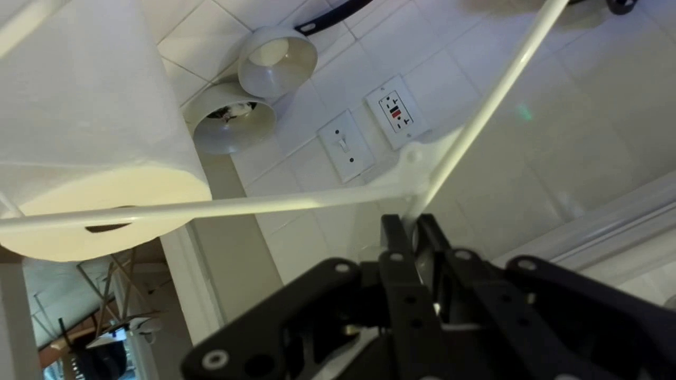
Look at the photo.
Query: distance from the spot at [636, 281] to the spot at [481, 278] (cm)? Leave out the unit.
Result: 19.1
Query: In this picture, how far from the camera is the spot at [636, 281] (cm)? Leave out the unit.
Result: 23.6
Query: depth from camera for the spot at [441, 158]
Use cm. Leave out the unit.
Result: 15.3
